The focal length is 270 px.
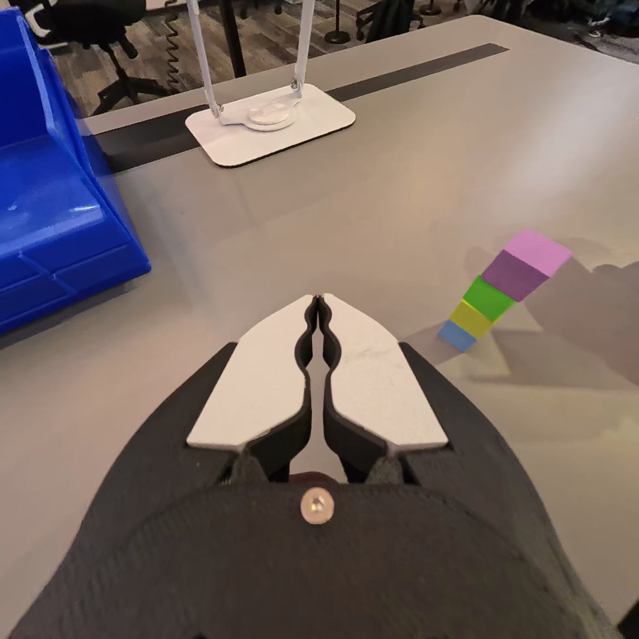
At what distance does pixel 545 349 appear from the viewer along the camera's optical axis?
0.22m

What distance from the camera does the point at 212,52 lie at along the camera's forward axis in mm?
2474

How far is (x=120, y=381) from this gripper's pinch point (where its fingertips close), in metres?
0.18

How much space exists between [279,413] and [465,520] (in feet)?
0.14

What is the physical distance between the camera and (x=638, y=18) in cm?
239.4

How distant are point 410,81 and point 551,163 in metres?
0.28

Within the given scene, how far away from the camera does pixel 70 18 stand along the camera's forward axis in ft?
4.39

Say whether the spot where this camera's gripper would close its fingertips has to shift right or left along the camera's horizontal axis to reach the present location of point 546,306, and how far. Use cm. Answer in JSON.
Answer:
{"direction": "right", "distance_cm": 20.3}

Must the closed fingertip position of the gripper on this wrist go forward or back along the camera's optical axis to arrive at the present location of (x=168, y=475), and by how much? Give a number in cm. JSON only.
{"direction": "back", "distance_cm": 8.6}

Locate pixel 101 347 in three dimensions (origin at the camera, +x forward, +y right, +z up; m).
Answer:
(0.230, -0.187, -0.024)

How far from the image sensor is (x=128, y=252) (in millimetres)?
226

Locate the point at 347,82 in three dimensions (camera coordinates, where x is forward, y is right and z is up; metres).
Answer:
(0.471, 0.049, 0.416)

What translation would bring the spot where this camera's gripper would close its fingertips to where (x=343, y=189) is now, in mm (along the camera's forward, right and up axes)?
(185, 30, 149)

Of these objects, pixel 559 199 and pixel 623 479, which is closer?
pixel 623 479

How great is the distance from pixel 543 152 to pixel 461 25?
497mm

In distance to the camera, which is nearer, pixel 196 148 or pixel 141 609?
pixel 141 609

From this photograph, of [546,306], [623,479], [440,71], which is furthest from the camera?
[440,71]

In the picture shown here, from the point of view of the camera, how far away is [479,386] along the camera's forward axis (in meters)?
0.21

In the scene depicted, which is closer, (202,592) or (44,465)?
(202,592)

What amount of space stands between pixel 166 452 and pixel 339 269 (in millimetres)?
228

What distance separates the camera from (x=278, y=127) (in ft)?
1.26

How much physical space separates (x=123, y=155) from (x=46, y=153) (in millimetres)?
81

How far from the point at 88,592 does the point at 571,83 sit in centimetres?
74.9

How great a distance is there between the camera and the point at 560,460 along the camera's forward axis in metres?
0.18

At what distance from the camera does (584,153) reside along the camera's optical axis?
351mm

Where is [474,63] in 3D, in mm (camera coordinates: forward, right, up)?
(497, 286, 475)

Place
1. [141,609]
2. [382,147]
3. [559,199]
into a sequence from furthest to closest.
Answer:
[382,147] > [559,199] > [141,609]
